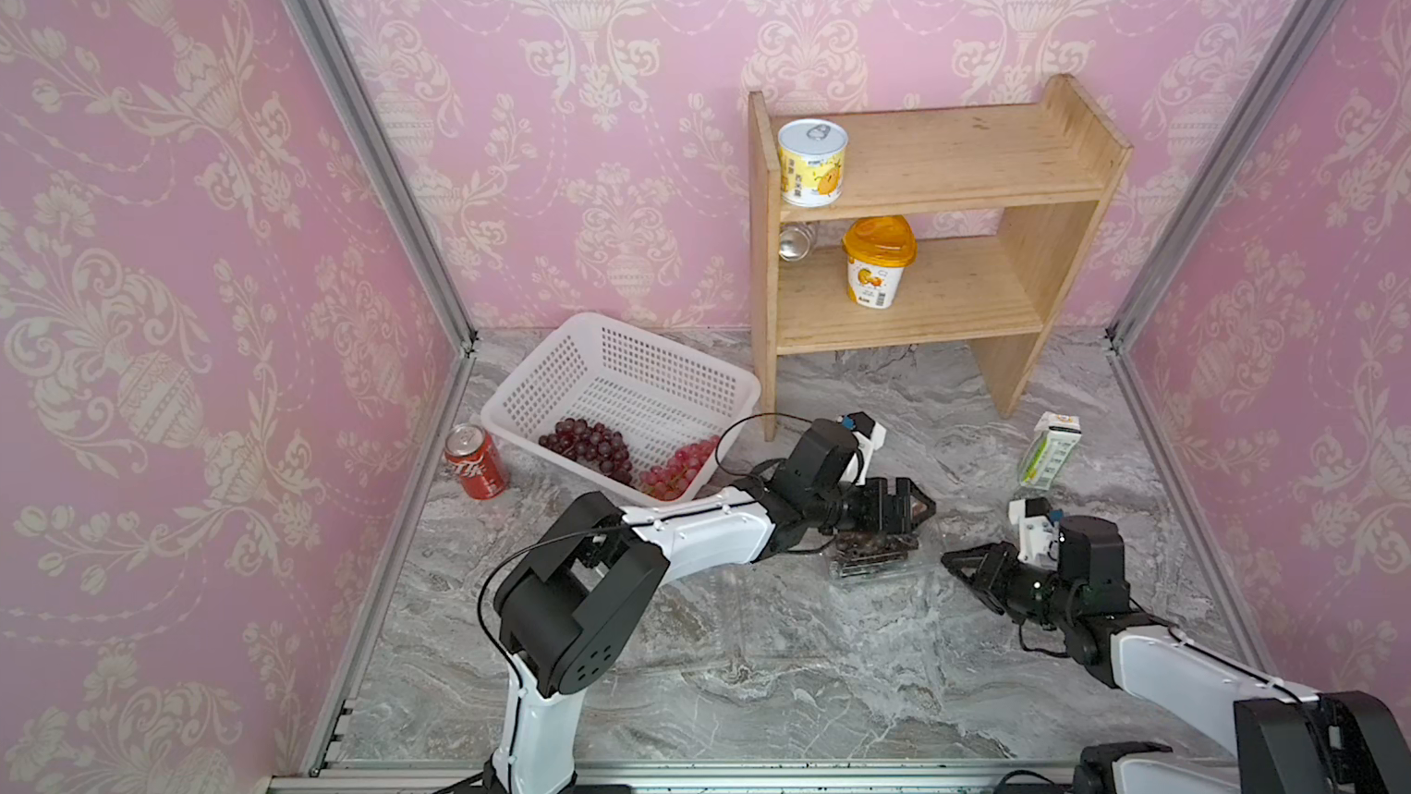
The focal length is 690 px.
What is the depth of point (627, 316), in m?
1.243
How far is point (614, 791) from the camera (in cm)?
77.3
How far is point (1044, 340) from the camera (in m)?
0.966
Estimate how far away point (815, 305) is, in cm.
97.8
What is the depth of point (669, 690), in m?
0.849
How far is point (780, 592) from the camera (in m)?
0.927
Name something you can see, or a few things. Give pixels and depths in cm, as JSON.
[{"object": "orange lid white cup", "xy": [878, 250], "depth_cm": 89.5}, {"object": "small glass jar on shelf", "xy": [796, 238], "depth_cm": 96.4}, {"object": "yellow white can on shelf", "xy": [811, 168], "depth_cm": 72.2}, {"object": "wooden two-tier shelf", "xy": [961, 228], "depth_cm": 109.5}]
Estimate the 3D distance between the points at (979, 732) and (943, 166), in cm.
67.2
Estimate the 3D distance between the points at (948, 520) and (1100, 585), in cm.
30.0
